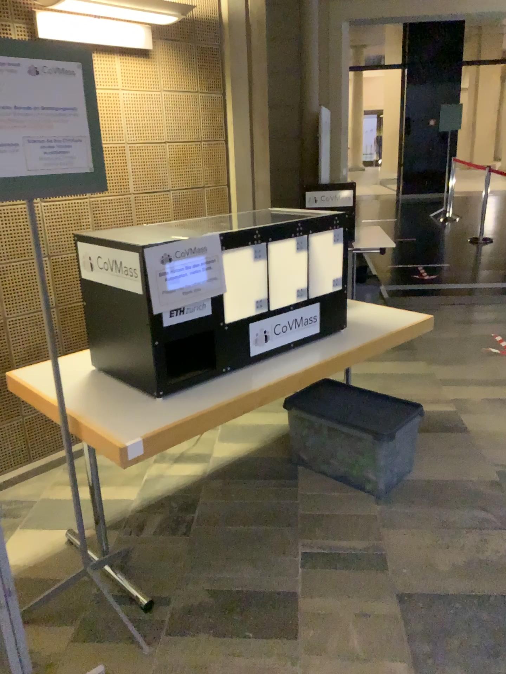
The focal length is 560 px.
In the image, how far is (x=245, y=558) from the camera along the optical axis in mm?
2191

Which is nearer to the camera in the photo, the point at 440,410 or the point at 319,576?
the point at 319,576

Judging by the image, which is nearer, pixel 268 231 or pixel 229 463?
pixel 268 231

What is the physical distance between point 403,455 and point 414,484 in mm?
141

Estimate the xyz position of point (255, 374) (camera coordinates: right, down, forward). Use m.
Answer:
(0.01, 0.16, 2.05)

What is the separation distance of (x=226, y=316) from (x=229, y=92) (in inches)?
73.4

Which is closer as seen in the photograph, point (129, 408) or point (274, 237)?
point (129, 408)

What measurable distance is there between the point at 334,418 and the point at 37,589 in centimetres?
138

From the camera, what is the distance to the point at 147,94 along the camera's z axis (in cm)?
290

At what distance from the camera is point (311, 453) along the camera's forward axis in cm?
277

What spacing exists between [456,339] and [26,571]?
3.52 metres

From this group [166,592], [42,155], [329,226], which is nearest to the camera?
[42,155]

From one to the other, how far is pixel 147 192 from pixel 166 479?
150 centimetres

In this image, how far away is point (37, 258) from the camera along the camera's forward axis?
7.31 ft

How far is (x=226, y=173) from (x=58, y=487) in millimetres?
1997

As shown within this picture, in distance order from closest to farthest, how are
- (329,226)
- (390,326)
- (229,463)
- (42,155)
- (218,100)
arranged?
(42,155) → (329,226) → (390,326) → (229,463) → (218,100)

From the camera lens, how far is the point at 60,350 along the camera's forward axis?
284 centimetres

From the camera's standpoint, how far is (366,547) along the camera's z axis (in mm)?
2223

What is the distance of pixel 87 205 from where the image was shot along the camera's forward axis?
281cm

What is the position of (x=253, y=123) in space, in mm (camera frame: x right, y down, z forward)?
(7, -1266, 3461)

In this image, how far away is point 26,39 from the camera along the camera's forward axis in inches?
75.2

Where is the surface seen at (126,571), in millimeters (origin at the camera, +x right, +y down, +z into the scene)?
(-472, 911, 2121)

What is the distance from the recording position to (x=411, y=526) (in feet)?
7.65
